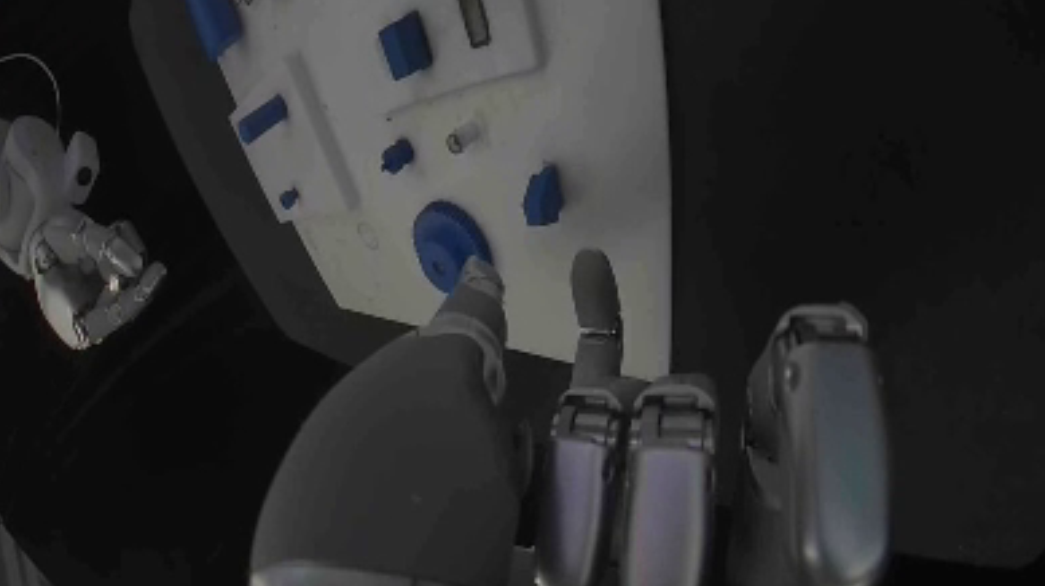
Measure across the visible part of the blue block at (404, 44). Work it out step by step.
Physical size ≈ 2.4 cm
Edge pixels: (396, 19), (414, 72)
Size in the image = √((414 - 396)² + (72 - 19)²) = 56 px
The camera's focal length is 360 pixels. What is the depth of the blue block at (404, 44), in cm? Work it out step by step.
Distance = focal length · physical size / size in the image = 360 · 2.4 / 56 = 15.4 cm
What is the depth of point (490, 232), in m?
0.226
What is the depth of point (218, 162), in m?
0.392
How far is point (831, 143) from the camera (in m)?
0.108
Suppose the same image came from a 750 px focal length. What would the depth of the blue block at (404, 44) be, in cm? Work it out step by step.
Distance = focal length · physical size / size in the image = 750 · 2.4 / 56 = 32.1 cm
